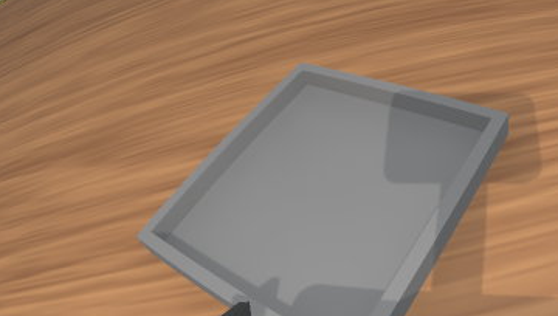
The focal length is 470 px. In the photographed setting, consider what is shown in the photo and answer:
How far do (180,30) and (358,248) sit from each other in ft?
0.901

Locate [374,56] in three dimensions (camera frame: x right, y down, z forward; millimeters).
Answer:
(55, -60, 271)

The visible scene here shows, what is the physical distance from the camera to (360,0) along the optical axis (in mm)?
326

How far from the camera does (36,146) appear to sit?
0.340 meters

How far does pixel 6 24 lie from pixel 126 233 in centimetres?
62.8

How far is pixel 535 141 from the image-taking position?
0.189 m

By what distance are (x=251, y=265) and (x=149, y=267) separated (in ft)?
0.185

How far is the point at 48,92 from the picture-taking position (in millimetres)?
402

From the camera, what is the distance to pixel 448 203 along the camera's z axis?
168mm

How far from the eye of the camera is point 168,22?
1.337 ft

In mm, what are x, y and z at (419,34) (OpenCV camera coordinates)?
(83, -77, 274)

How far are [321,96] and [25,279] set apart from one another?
0.652 feet

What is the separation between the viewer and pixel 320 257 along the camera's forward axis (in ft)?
0.603

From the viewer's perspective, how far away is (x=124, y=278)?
21.7 cm
